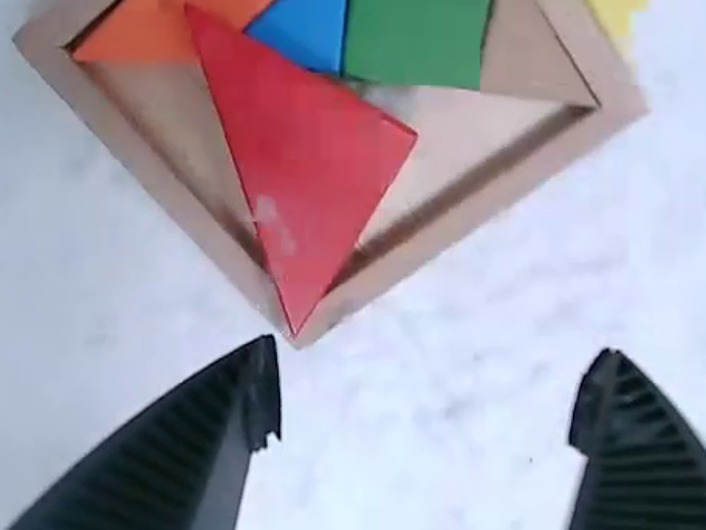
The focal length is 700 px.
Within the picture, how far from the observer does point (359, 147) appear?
18.7cm

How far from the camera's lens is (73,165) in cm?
20.4

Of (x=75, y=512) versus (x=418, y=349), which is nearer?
(x=75, y=512)

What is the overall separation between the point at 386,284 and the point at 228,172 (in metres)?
0.06

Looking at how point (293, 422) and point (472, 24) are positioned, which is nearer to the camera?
point (472, 24)

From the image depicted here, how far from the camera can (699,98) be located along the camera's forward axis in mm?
215

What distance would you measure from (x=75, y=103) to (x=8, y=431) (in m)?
0.12

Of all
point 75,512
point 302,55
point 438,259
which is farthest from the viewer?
point 438,259

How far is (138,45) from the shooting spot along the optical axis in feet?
0.60

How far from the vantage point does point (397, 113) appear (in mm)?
201

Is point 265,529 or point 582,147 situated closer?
point 582,147

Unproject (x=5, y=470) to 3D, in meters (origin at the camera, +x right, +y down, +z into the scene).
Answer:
(-0.122, 0.072, 0.240)

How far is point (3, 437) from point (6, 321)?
0.146 feet

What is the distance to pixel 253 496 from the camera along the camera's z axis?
0.25 m

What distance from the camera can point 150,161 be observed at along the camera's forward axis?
0.20 metres

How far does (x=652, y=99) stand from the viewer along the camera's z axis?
0.21 meters

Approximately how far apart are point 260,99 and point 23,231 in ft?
0.29

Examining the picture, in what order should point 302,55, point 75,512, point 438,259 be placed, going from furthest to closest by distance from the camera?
point 438,259 > point 302,55 > point 75,512

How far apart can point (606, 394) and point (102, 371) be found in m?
0.17

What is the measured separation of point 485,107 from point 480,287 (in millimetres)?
60

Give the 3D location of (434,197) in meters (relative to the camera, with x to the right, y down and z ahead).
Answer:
(0.024, -0.020, 0.211)

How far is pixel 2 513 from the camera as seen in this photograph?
9.70 inches

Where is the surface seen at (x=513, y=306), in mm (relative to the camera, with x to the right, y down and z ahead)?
(52, 13, 235)
